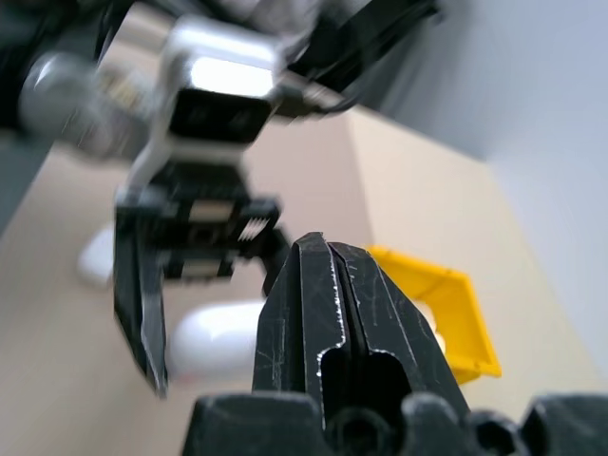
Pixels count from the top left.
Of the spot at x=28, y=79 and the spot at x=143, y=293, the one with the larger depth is the spot at x=28, y=79.
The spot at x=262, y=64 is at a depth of 163 mm.
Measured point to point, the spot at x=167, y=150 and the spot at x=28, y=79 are 153 mm apart.
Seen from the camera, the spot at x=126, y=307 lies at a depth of 146 mm.
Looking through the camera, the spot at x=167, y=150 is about 173 mm away.
